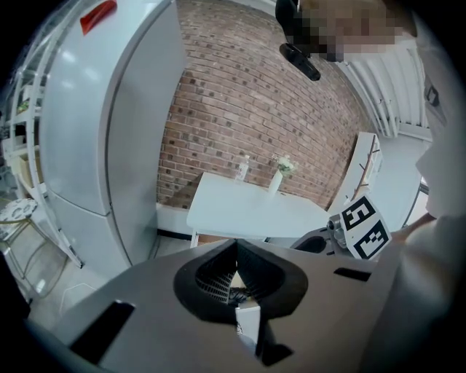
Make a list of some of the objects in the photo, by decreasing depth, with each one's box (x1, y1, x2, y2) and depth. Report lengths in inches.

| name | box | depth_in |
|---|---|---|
| clear plastic bottle | [234, 155, 250, 181] | 29.9 |
| white vase with flowers | [268, 155, 297, 196] | 29.8 |

